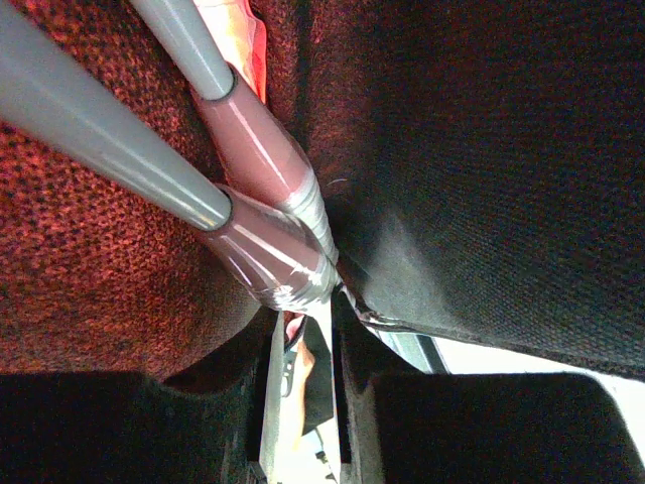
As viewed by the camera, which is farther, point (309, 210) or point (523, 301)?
point (309, 210)

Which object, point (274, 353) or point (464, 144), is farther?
point (274, 353)

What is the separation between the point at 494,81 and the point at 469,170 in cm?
2.1

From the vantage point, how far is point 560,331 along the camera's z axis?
0.287 feet

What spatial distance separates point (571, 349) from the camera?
0.088m

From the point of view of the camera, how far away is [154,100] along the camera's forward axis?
0.261 feet

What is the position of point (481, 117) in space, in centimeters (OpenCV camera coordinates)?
(3.3, -2.7, 8.3)

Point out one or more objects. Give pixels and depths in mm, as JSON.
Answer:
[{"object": "white racket handle", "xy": [274, 256], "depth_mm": 103}]

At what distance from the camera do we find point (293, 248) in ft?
0.361

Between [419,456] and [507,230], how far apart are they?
2.64 inches

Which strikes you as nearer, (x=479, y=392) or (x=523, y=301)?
(x=479, y=392)

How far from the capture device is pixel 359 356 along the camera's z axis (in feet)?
0.271

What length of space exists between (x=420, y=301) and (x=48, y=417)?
119mm

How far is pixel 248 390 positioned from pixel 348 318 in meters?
0.037

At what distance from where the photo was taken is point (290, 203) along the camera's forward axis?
11.1 centimetres

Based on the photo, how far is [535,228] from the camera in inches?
3.21

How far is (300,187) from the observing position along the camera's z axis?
0.112 meters

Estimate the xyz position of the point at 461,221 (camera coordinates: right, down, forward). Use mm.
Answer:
(35, -6, 102)
